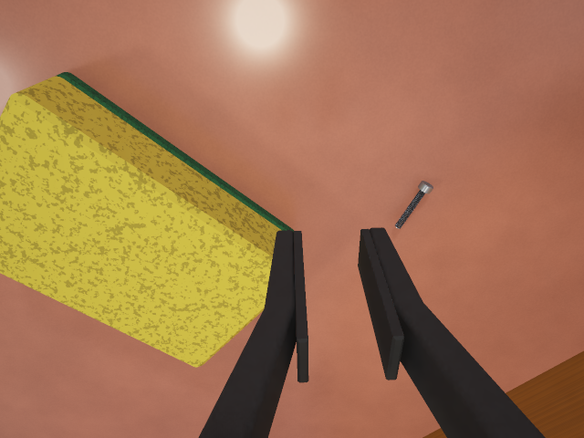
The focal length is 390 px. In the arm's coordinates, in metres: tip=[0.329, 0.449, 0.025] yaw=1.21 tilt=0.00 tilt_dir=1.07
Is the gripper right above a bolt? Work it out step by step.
Bolt: pixel (413, 203)
Spot straight below the gripper: (315, 160)
Gap right in the image ≈ 0.041 m
Gap up in the image ≈ -0.020 m
Image right, in the arm's axes = (cos(yaw), sin(yaw)) = (cos(1.21), sin(1.21)) = (0.353, 0.936)
Image up, in the arm's axes = (-sin(yaw), cos(yaw)) = (-0.936, 0.353)
Move = gap right × image right + gap up × image up = 0.041 × (0.353, 0.936) + (-0.020) × (-0.936, 0.353) = (0.033, 0.031) m
Target = tip + move = (0.329, 0.449) + (0.033, 0.031) = (0.362, 0.480) m
Distance to move = √(0.033² + 0.031²) = 0.045 m
Lined up (within 0.02 m)? 0.045 ≥ 0.02, so no
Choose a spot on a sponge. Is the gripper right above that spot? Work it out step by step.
Sponge: pixel (127, 223)
Spot straight below the gripper: (315, 160)
Gap right in the image ≈ -0.067 m
Gap up in the image ≈ -0.007 m
Image right, in the arm's axes = (cos(yaw), sin(yaw)) = (cos(1.21), sin(1.21)) = (0.353, 0.936)
Image up, in the arm's axes = (-sin(yaw), cos(yaw)) = (-0.936, 0.353)
Move = gap right × image right + gap up × image up = -0.067 × (0.353, 0.936) + (-0.007) × (-0.936, 0.353) = (-0.017, -0.065) m
Target = tip + move = (0.329, 0.449) + (-0.017, -0.065) = (0.312, 0.384) m
Distance to move = √((-0.017)² + (-0.065)²) = 0.067 m
Lined up (within 0.02 m)? 0.067 ≥ 0.02, so no
